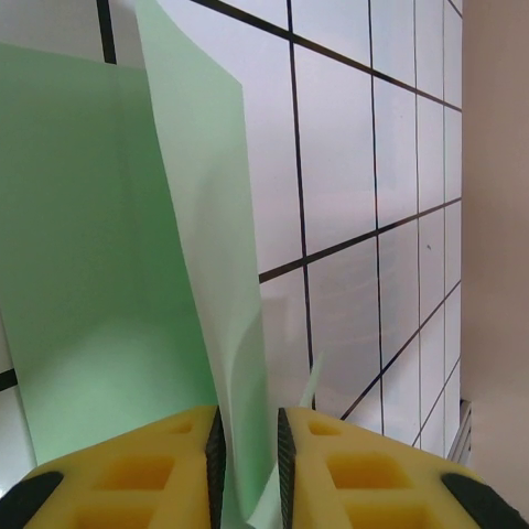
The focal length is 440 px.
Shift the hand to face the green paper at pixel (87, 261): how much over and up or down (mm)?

left by 43; up by 23

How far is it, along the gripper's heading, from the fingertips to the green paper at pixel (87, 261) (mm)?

33

